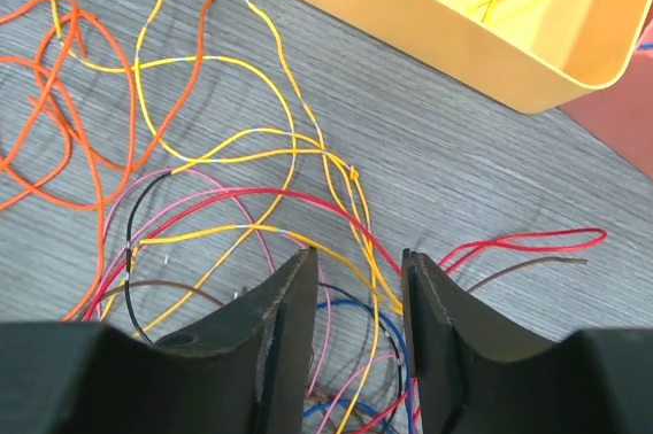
Query: How much approach distance remains between the fingertips and the yellow bin at (476, 5), in mm? Just the number.
Result: 141
Query: distance left right from fingers to the yellow bin at (476, 5), in mm?
Result: right 56
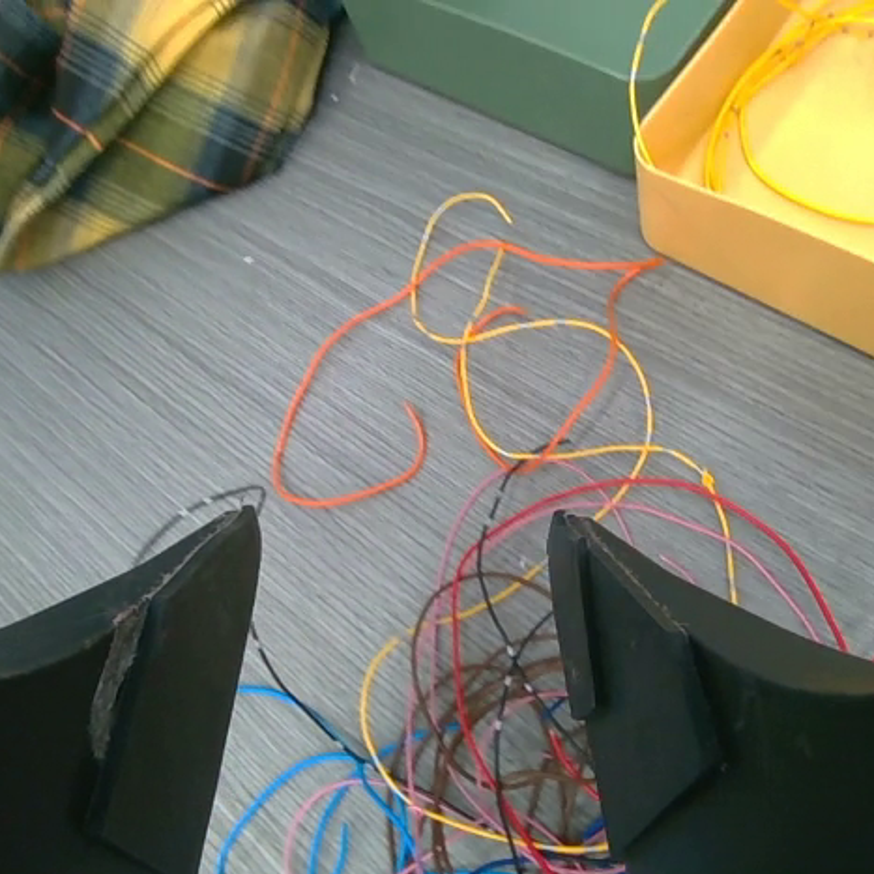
Query: How much approach distance remains between the fingertips and the green tray at (541, 66), in mm? Just the number.
Result: 222
Query: distance left right from fingers to the yellow tray at (833, 131), in mm?
Result: right 172
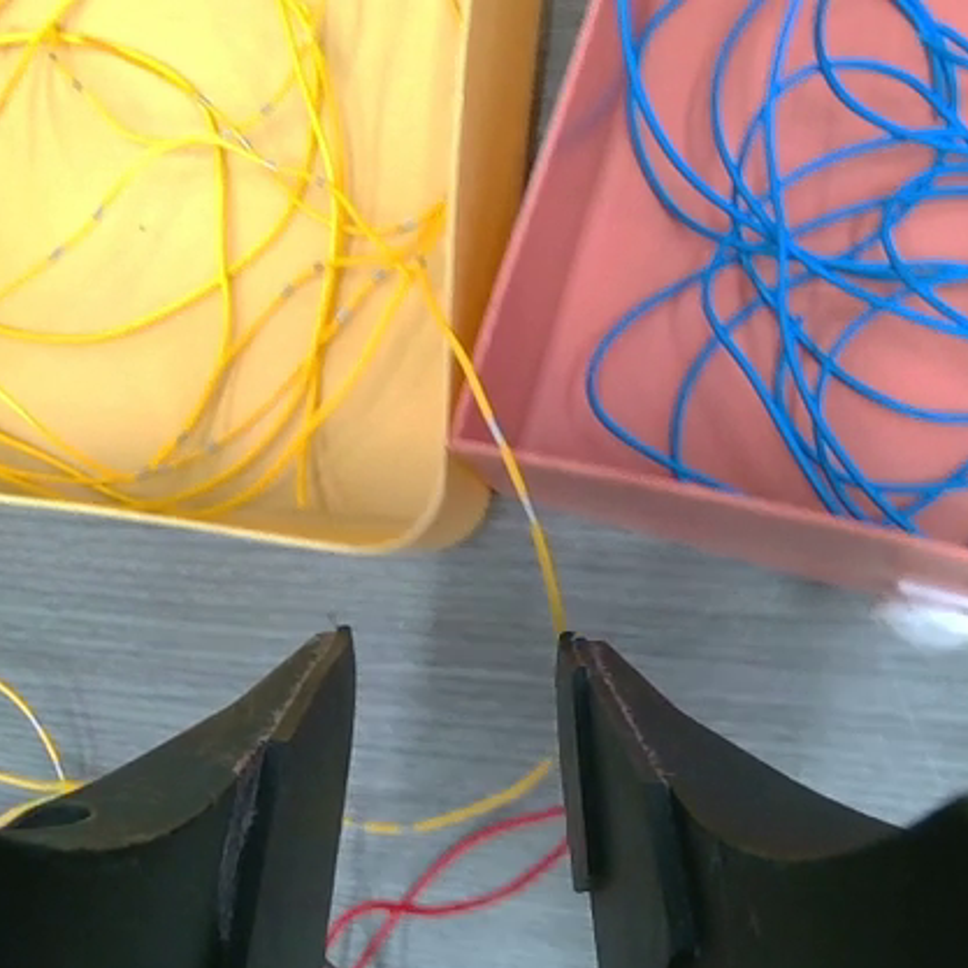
Query: How much approach distance remains between the fingertips and the yellow tray at (435, 98), in mm? Just the number.
Result: 149
Query: distance left right from fingers to the yellow tray at (435, 98), in mm?
Result: left 8
